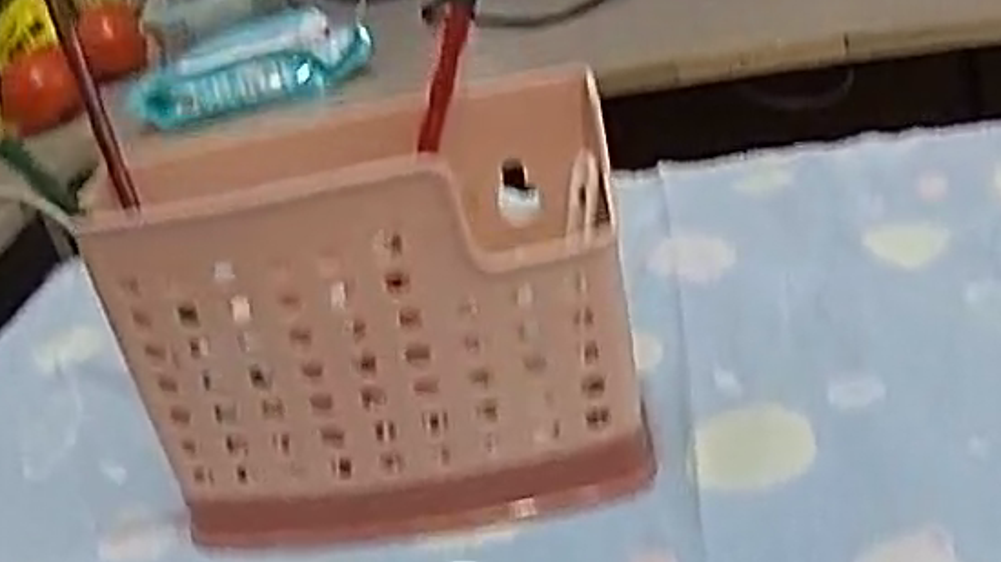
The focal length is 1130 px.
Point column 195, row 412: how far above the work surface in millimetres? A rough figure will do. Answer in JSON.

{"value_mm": 62}

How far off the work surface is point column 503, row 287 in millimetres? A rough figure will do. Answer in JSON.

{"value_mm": 91}

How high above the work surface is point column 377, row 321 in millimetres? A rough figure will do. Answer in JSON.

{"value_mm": 88}

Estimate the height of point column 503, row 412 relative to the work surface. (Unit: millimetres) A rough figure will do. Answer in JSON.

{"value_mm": 42}

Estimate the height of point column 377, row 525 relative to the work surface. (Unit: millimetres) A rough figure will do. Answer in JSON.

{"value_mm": 0}

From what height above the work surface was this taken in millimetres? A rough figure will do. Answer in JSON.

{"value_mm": 275}

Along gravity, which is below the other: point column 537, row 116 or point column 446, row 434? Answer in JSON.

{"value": "point column 446, row 434"}

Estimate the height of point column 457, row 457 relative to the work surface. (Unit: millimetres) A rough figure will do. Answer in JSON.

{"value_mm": 27}

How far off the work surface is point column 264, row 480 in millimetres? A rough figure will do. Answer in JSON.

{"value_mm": 29}

